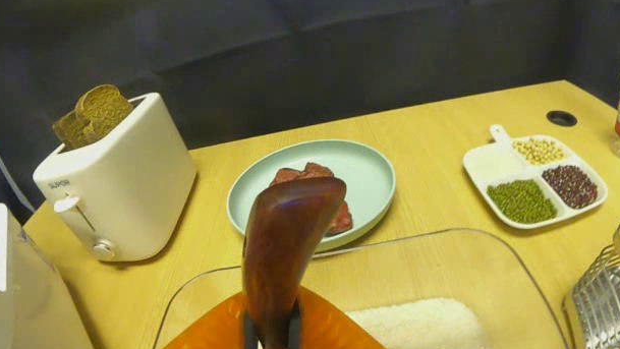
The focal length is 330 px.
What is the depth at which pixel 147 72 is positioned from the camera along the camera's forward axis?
0.557 metres

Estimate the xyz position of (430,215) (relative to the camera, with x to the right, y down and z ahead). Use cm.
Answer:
(13.2, 5.2, 34.0)

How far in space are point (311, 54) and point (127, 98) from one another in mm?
388

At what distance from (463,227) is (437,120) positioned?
0.262 meters

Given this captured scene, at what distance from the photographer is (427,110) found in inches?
21.76

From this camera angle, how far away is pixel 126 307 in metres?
0.303

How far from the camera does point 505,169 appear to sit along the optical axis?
0.348 metres

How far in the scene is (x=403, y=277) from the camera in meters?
0.282

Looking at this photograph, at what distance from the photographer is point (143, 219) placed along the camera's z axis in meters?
0.338

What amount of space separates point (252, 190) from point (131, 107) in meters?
0.211

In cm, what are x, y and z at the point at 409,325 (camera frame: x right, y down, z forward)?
(8.6, 14.2, 23.7)

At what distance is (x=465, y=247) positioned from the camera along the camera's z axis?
0.287 m

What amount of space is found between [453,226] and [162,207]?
1.119 feet

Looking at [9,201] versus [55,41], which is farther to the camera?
[9,201]

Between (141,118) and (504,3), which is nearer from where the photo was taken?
(141,118)

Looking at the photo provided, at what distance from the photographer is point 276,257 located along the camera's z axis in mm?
93

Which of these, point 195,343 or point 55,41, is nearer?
point 195,343

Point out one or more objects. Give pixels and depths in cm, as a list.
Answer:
- wooden table (429, 128): 49.4 cm
- dark wooden spoon (287, 241): 9.0 cm
